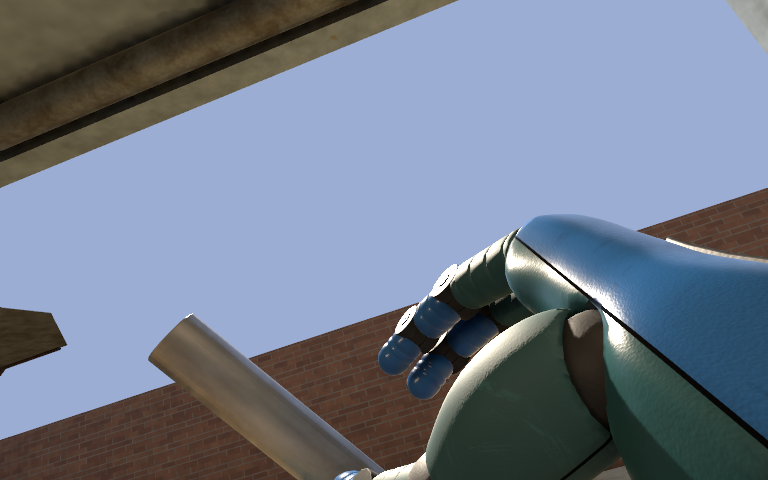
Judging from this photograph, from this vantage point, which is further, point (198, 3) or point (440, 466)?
point (198, 3)

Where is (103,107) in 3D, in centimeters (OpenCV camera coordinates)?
(-131.0, -61.9, 208.9)

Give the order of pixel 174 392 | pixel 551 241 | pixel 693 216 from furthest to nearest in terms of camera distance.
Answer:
1. pixel 174 392
2. pixel 693 216
3. pixel 551 241

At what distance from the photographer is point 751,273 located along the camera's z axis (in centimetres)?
6.3

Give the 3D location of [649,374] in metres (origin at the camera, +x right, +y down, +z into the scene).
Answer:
(0.037, 0.019, 0.062)

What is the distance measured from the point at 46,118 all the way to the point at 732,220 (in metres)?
7.12

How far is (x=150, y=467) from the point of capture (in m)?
6.53

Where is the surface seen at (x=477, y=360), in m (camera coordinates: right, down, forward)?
(0.019, 0.025, 0.091)

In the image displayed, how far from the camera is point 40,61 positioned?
6.526 feet

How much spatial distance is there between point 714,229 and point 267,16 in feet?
20.44

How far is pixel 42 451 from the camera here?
22.985ft

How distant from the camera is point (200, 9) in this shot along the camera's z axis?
1971 millimetres

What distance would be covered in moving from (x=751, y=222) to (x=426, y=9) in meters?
5.88

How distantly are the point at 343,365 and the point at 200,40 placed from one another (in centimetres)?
516.6

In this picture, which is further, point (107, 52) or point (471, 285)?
point (107, 52)

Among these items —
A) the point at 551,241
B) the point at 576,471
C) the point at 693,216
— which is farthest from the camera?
the point at 693,216

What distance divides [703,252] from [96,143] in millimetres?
2687

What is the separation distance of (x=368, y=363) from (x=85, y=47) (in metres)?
5.13

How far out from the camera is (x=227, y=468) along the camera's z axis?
627.1 cm

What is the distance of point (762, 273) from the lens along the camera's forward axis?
0.205ft

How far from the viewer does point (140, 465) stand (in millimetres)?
6573

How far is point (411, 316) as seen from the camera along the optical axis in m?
0.18

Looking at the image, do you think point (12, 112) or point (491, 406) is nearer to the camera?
point (491, 406)
